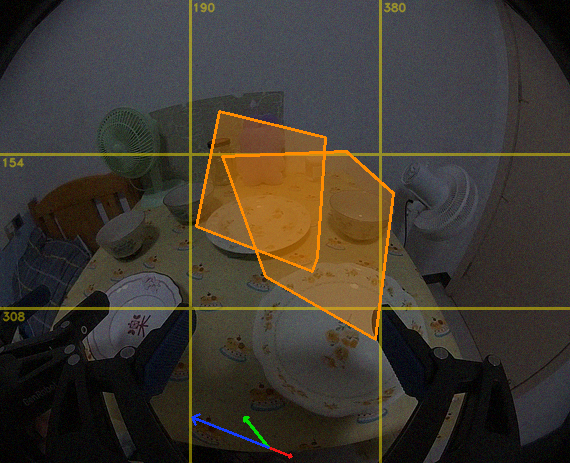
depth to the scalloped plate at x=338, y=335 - 25.3 cm.
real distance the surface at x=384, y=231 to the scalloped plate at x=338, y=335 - 27.3 cm.
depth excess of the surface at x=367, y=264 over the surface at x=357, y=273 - 5.2 cm.
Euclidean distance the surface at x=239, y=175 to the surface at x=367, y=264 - 52.6 cm.
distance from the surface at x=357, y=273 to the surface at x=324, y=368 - 14.5 cm.
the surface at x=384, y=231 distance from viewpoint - 43.5 cm.
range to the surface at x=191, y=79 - 49.6 cm.
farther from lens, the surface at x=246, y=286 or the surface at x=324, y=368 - The surface at x=246, y=286.
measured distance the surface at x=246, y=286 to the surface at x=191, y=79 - 64.2 cm.
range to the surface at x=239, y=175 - 70.4 cm.
